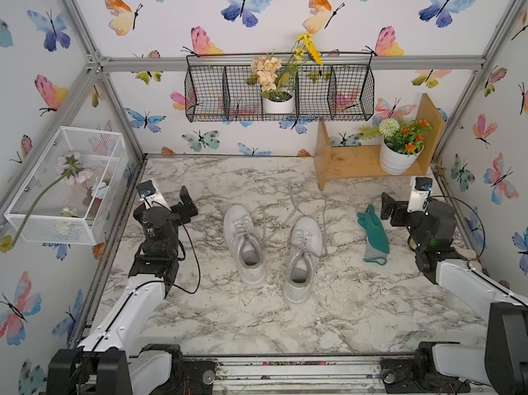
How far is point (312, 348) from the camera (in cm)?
80.0
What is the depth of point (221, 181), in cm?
115.8
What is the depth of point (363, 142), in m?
1.208
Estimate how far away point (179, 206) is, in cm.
73.3
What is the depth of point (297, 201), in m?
1.101
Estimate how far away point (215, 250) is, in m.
0.974
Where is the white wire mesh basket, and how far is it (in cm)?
(86, 169), 76.6 cm
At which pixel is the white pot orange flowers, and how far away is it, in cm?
(401, 142), 99.9 cm
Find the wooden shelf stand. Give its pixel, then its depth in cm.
(333, 162), 113.0 cm
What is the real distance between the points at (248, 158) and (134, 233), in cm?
50.2
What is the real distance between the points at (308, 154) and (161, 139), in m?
0.582
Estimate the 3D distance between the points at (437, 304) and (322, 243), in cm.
35.5
